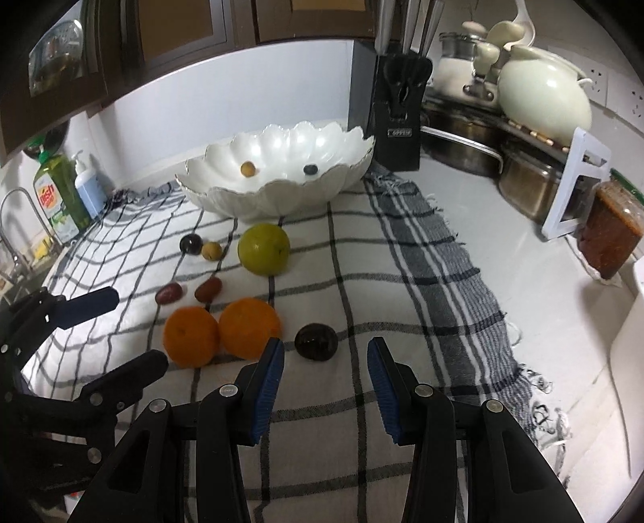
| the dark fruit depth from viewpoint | 15.9 centimeters |
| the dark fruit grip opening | 3.0 centimeters |
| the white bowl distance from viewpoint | 22.2 centimeters |
